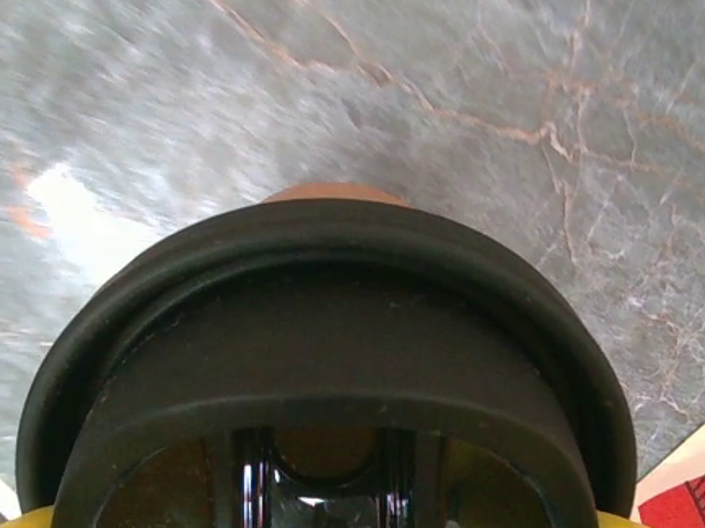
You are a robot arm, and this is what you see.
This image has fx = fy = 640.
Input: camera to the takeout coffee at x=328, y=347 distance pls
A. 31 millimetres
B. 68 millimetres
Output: B
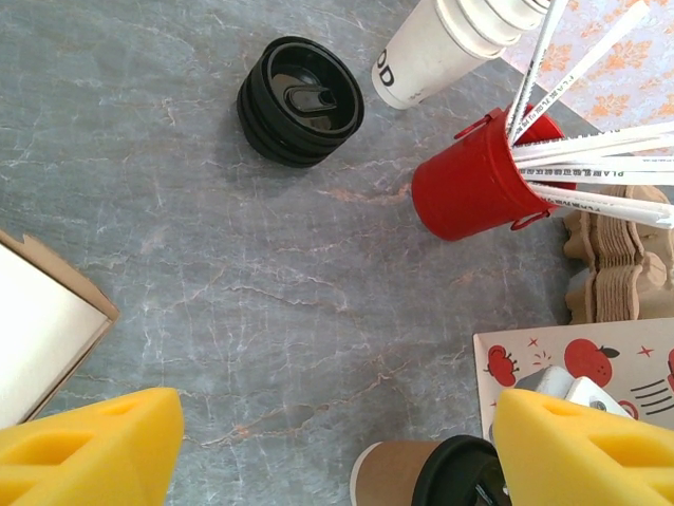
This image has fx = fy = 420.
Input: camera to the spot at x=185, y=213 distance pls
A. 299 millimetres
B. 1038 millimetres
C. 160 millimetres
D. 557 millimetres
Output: A
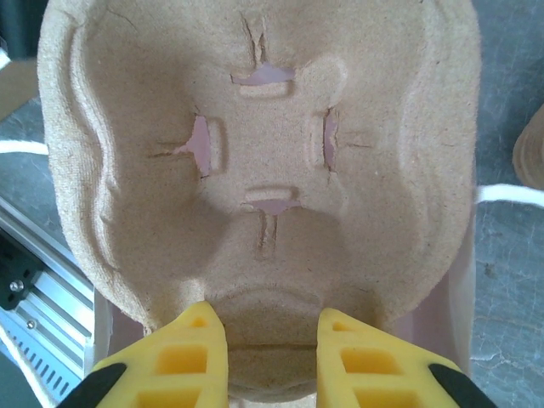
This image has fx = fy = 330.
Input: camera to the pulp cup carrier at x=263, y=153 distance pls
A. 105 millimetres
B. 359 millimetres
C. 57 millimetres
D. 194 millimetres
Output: A
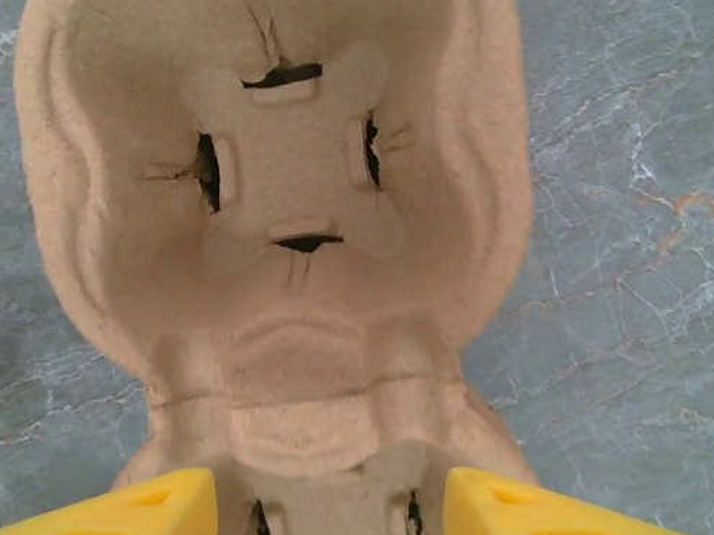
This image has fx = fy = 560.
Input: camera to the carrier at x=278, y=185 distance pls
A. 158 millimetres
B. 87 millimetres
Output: A
